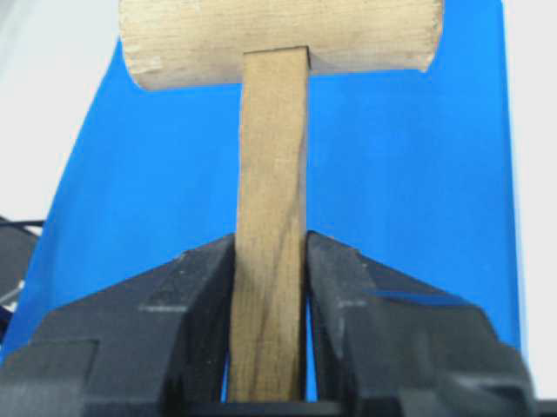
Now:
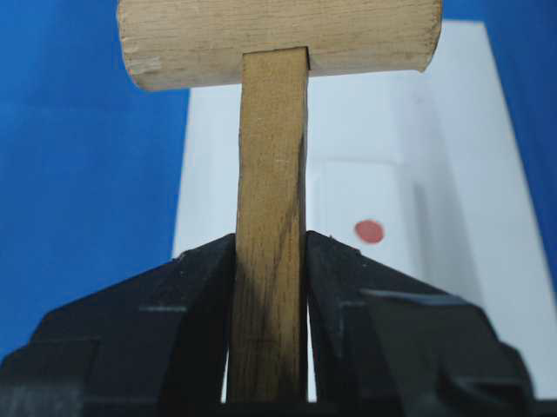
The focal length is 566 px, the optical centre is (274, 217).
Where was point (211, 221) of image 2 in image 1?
[555, 189]
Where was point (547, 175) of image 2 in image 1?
out of view
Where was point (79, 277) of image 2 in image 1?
[419, 245]
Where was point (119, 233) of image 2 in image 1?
[454, 201]
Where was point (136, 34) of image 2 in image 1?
moved
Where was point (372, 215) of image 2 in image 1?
out of view
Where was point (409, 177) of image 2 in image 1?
out of view
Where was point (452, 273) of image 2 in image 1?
out of view
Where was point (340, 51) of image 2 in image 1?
moved
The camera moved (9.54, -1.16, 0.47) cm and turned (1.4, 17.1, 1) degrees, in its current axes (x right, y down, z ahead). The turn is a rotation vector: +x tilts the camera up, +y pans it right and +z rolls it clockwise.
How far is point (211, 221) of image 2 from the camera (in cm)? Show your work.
In image 1: (555, 189)
Lens distortion: small
Corrected for the turn = (555, 189) rotated by (-1.4, -17.1, -1) degrees = (366, 202)
Parallax in x = 366 − 211 = 155 px
Pixels from centre = 366 − 274 = 92 px
Depth = (focal length × move right − pixels from centre × move ahead) ÷ parallax = (566 × 9.54 − 92 × 0.47) ÷ 155 = (5399.64 − 43.24) ÷ 155 = 5356.4 ÷ 155 = 34.6 cm
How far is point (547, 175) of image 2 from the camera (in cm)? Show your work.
In image 1: out of view, so can't triangulate
Estimated depth ≈ 37.7 cm
